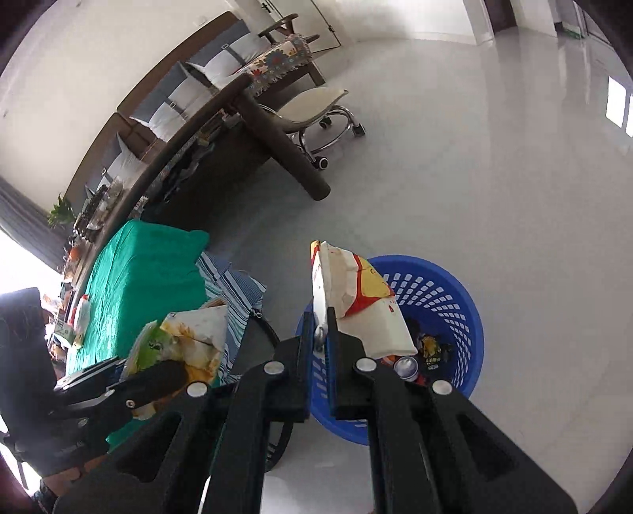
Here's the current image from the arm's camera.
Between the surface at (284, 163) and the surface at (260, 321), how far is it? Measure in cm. 48.0 cm
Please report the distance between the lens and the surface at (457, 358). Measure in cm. 34.9 cm
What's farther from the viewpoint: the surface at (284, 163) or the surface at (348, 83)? the surface at (348, 83)
